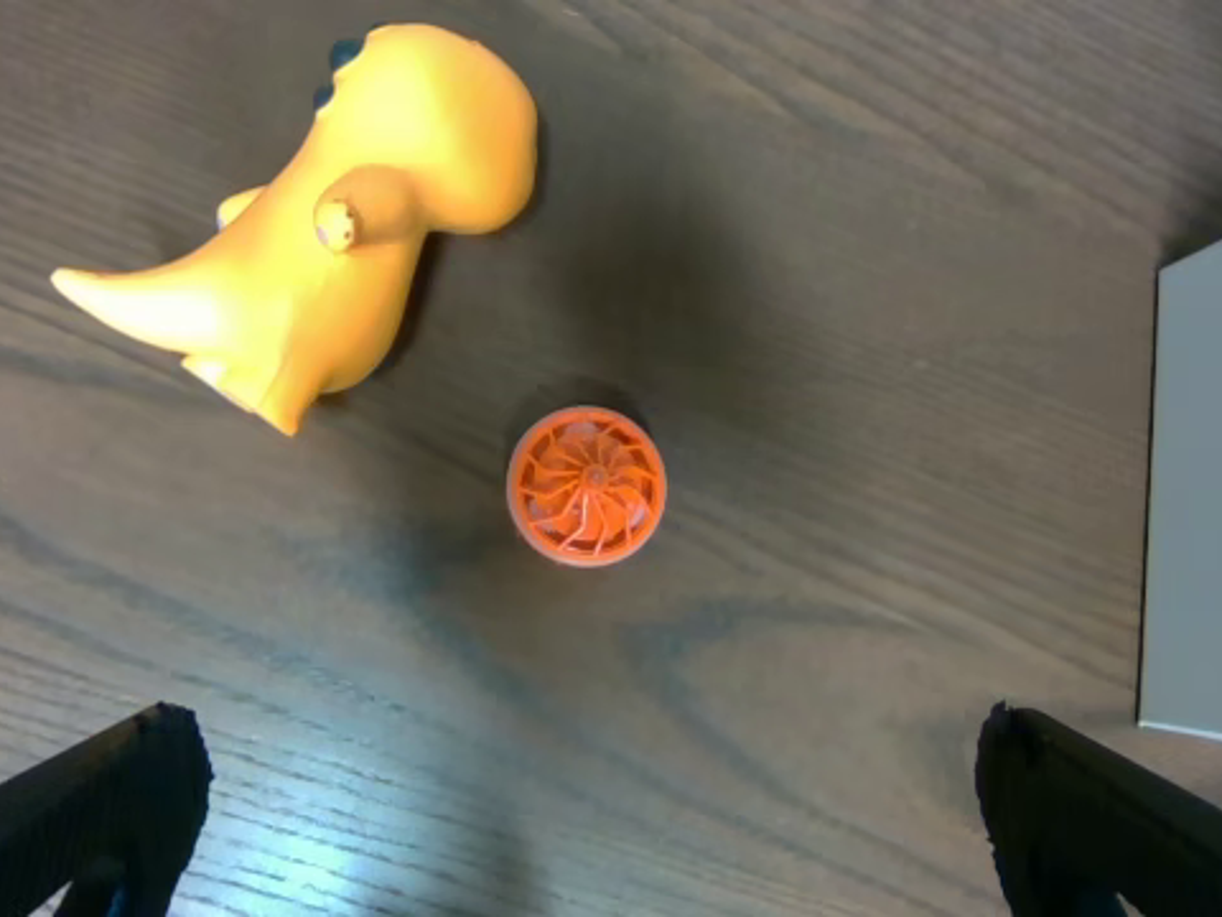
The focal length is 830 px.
If the robot picked up the orange toy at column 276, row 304, it would carry it to the orange disc by moving it to the right in the frame.
the on-screen vertical direction for getting the orange disc to the orange toy is up
